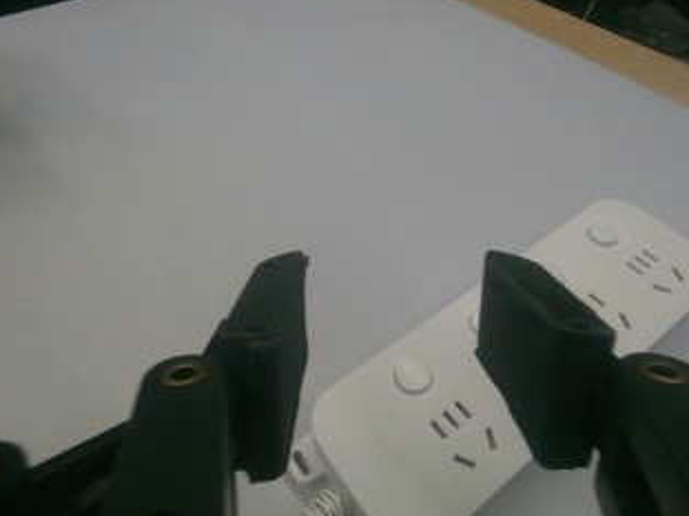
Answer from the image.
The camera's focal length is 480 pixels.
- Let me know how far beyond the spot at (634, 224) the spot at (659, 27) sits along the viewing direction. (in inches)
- Just about 62.4 inches.
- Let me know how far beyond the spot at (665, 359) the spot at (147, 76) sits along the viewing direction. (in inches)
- Just about 13.0 inches.
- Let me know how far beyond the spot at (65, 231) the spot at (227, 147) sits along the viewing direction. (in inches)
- Just about 1.9 inches.
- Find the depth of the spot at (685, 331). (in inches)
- It's roughly 9.6 inches from the lens.
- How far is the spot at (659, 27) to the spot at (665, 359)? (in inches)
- 90.2 inches
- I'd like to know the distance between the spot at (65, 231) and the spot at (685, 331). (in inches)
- About 13.8 inches.
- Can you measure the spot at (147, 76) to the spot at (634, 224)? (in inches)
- Just about 14.7 inches.
